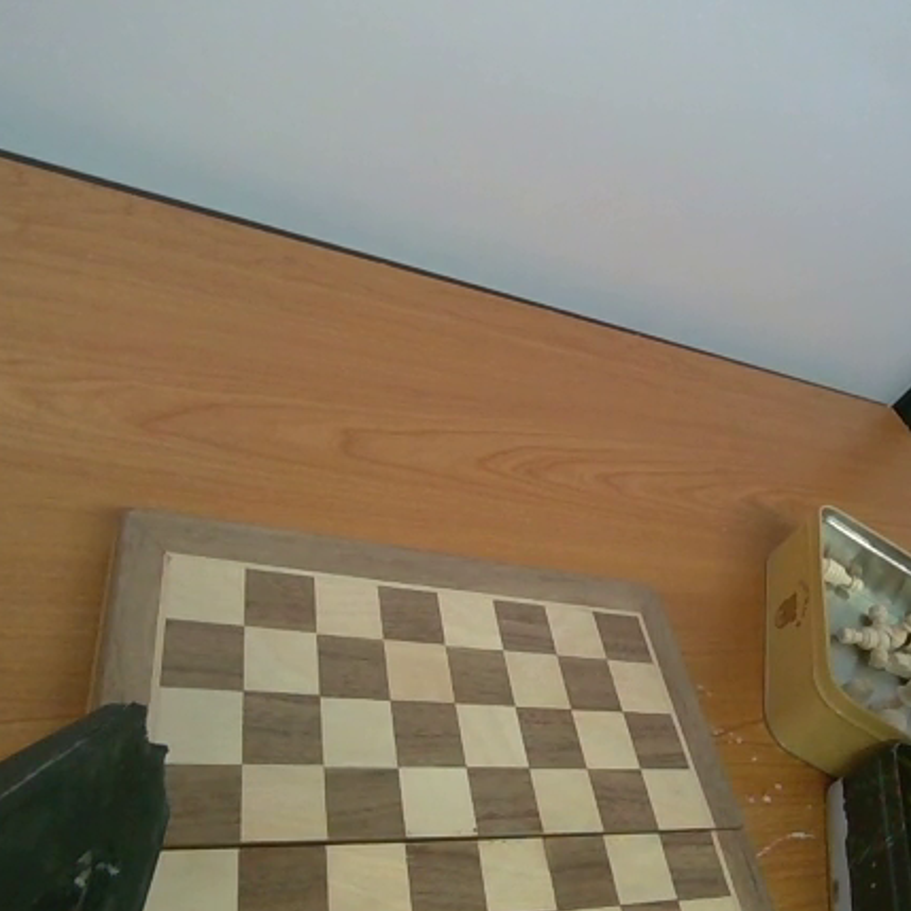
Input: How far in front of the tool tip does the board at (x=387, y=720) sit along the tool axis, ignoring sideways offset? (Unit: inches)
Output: 7.7 in.
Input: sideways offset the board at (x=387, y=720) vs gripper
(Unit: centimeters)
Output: Left by 6.7 cm.
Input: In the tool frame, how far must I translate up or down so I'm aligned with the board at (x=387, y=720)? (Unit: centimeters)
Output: Down by 17.3 cm.
